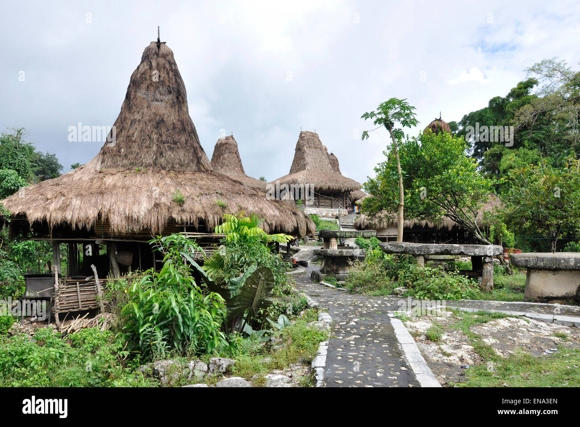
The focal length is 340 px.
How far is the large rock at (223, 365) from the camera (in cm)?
450.0
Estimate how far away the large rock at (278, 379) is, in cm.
400.4
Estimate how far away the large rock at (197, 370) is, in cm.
434.0
